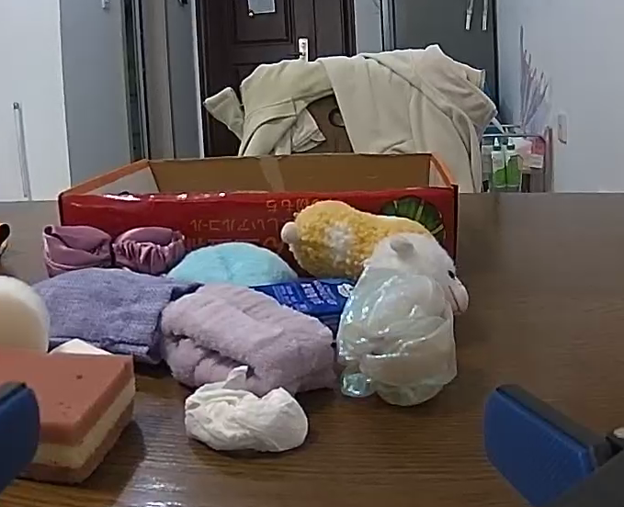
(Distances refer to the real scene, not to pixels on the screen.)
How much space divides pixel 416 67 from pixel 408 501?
4.010 feet

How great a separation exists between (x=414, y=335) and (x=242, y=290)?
0.374 feet

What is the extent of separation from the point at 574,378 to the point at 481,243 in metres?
0.292

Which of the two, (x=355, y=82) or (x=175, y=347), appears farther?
(x=355, y=82)

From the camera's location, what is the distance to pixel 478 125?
134.9cm

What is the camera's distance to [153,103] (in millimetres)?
4322

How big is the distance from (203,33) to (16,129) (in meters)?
2.329

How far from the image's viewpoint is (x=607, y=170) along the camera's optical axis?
159.9cm

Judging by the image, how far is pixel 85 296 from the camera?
1.334ft

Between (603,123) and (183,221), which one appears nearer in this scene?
(183,221)

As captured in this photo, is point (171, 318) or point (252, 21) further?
point (252, 21)

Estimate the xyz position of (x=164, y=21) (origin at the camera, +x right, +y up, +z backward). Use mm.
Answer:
(-976, 1556, -4338)

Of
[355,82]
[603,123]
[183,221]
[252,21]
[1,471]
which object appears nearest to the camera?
[1,471]

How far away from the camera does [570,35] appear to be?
6.093 ft

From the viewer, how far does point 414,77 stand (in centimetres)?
136.9

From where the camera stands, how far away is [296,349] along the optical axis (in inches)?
13.25

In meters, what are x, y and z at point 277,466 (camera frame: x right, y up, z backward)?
(-0.014, -0.093, -0.289)

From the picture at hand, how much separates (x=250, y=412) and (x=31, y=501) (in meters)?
0.103

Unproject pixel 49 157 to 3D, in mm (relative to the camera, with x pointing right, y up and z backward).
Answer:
(-1236, 449, -3042)

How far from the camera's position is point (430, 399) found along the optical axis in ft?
1.129

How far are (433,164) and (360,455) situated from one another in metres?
0.456

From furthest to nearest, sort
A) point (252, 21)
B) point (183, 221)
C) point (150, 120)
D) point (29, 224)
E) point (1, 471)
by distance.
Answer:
point (252, 21)
point (150, 120)
point (29, 224)
point (183, 221)
point (1, 471)

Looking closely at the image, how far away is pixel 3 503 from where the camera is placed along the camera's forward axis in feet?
0.829
